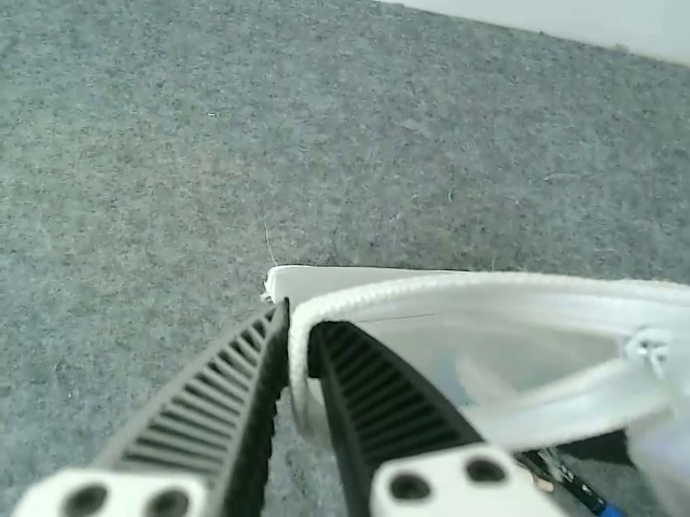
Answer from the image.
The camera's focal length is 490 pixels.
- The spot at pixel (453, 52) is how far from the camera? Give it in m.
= 0.380
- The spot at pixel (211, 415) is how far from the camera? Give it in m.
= 0.090
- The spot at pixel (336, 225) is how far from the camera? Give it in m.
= 0.317
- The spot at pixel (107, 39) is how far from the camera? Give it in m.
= 0.359
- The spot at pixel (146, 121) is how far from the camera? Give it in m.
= 0.335
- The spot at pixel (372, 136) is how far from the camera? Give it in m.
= 0.343
